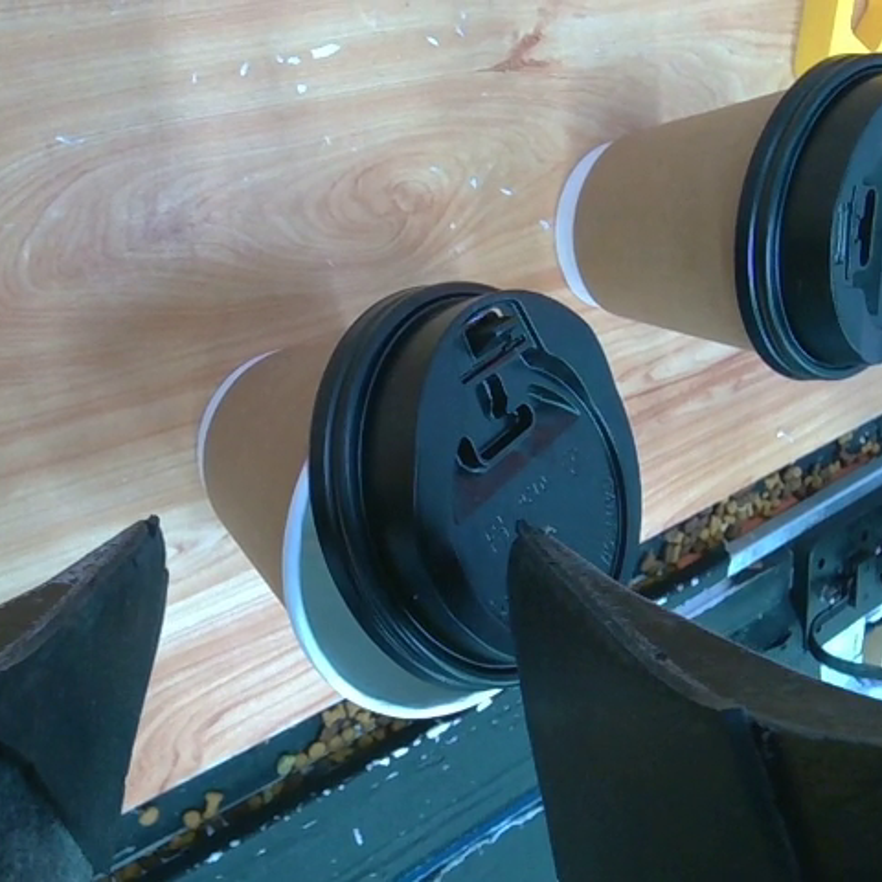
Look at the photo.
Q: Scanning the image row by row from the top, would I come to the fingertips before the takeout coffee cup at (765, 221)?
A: no
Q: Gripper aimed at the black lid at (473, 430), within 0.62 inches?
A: no
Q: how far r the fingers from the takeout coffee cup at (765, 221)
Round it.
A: 6 inches
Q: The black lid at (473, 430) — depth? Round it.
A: 6 inches
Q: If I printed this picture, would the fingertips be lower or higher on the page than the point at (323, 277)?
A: lower
